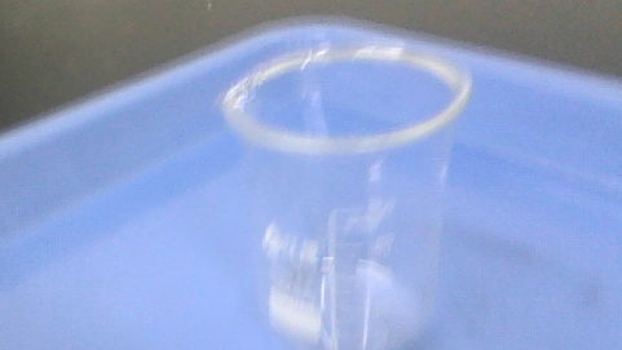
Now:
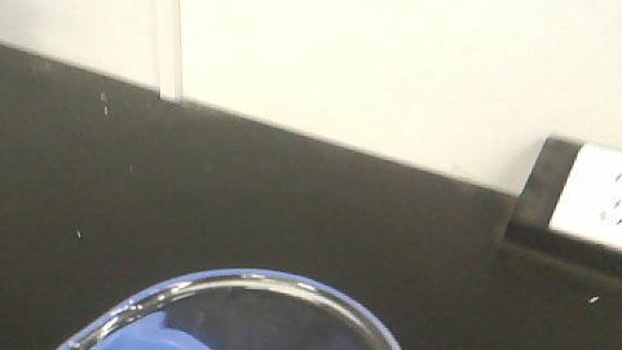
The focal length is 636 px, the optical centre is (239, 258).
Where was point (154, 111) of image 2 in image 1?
out of view
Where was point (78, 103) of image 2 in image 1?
out of view
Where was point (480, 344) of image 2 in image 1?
out of view
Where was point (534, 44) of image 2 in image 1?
out of view
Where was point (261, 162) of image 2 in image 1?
out of view
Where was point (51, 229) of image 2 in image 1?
[181, 7]
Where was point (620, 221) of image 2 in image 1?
out of view
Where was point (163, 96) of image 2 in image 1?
out of view
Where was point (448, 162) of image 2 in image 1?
out of view
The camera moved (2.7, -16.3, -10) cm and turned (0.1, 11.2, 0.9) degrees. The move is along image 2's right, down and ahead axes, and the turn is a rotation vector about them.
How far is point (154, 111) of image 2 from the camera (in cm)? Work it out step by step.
Match in image 1: out of view, so can't triangulate
Estimated depth: about 75.8 cm
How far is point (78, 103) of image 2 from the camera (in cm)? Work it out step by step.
Match in image 1: out of view, so can't triangulate
Estimated depth: about 76.9 cm
